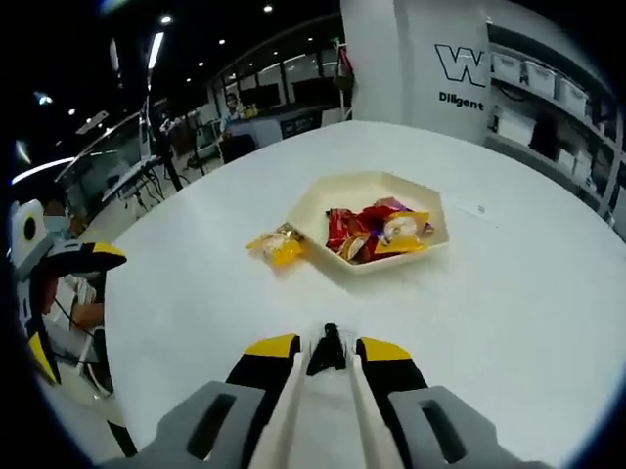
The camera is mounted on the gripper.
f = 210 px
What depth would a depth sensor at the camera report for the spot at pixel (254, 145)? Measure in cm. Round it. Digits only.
229

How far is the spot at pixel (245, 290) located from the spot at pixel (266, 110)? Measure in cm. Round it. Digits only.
299

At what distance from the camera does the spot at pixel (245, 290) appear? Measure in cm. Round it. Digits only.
22

